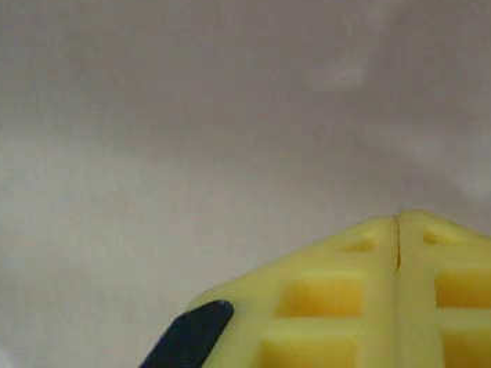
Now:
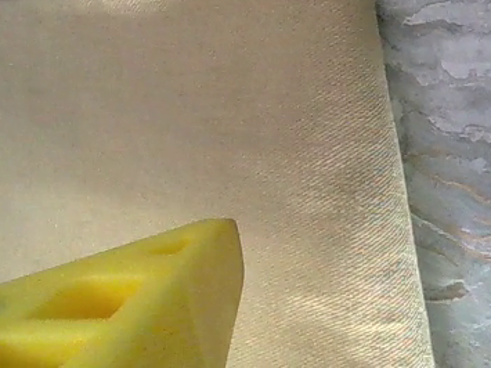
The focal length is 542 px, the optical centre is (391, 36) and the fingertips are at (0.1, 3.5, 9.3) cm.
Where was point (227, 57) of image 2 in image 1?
[379, 15]
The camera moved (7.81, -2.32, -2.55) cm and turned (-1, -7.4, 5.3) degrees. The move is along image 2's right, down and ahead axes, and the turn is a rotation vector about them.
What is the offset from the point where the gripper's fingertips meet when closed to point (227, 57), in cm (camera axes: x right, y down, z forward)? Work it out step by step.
Match in image 1: (379, 15)
Lens distortion: small
With the camera's turn undone = (379, 15) rotated by (1, 7.4, -5.3) degrees = (447, 3)
Parallax in x = 447 - 227 = 220 px
Pixels from centre = 447 - 391 = 56 px
Depth = (focal length * move right - pixels from centre * move ahead) / parallax = (542 * 7.81 - 56 * (-2.55)) / 220 = (4233.02 - (-142.8)) / 220 = 4375.82 / 220 = 19.9 cm
Right of the camera = (x - centre x) * depth / focal length = (227 - 391) * 19.9 / 542 = -6.0 cm
Down from the camera = (y - centre y) * depth / focal length = (57 - 36) * 19.9 / 542 = 0.8 cm
Offset = (right, down, depth) - fingertips = (-6.0, 0.8, 19.9) - (0.1, 3.5, 9.3) = (-6.1, -2.7, 10.6) cm
Would closing now pinch that exact spot? no
